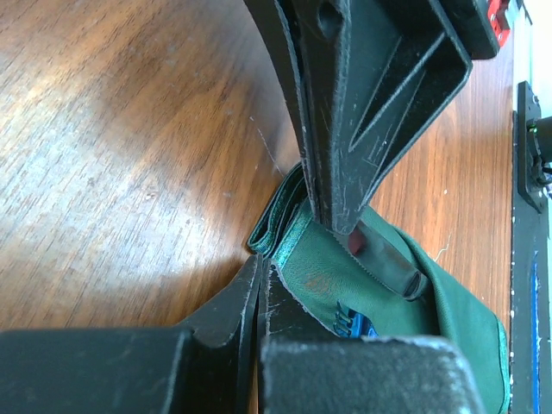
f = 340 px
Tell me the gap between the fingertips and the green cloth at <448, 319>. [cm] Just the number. 14.1
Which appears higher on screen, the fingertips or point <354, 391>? the fingertips
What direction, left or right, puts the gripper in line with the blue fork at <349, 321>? right
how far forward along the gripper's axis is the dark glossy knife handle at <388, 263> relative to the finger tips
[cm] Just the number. 1.9
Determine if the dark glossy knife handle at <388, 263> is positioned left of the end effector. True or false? false
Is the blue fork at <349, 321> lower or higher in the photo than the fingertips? lower
